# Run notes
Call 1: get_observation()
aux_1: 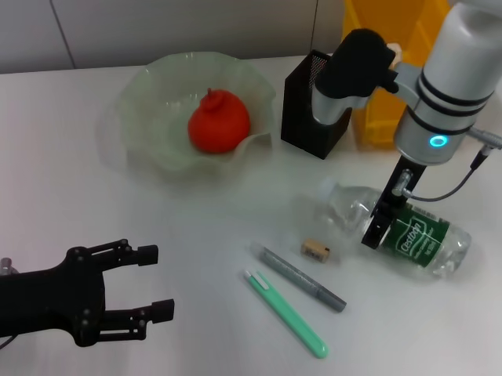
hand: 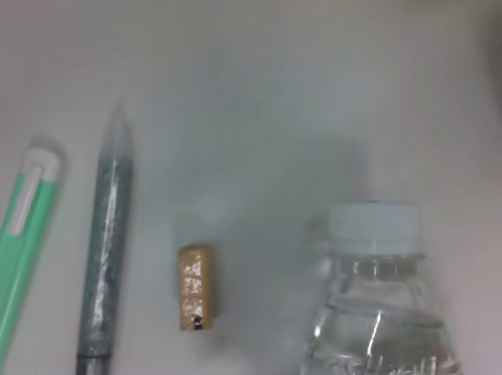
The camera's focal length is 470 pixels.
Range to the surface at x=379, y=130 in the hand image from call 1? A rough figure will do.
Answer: approximately 21 cm
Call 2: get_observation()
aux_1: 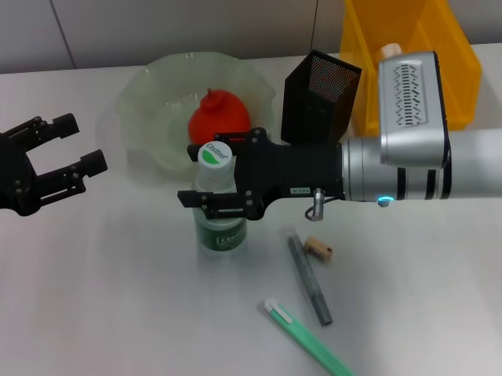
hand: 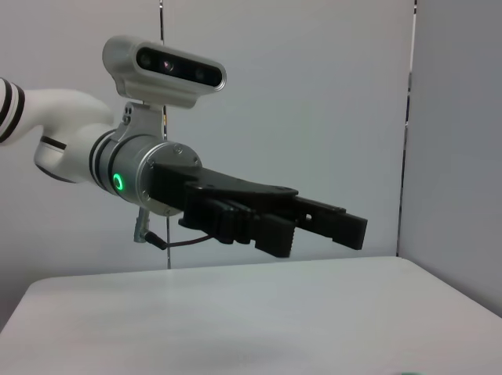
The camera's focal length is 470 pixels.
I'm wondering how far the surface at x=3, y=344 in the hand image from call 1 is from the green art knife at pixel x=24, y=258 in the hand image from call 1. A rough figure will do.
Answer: approximately 4 cm
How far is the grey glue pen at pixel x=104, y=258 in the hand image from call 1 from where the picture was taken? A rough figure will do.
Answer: approximately 20 cm
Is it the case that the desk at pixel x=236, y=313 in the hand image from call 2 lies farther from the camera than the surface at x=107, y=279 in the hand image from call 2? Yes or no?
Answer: no
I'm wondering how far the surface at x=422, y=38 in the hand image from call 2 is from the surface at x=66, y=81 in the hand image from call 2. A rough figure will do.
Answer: approximately 55 cm
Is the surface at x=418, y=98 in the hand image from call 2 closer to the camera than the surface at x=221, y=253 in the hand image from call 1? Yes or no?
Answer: no
